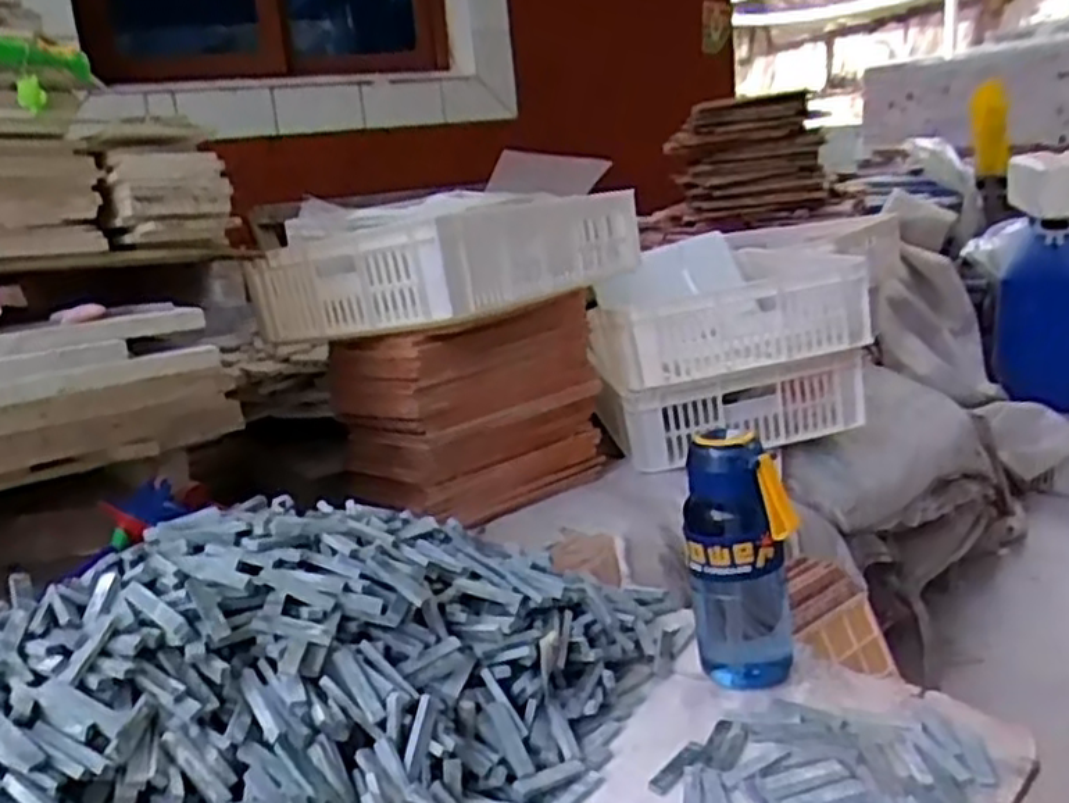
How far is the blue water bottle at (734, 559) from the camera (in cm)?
82.5
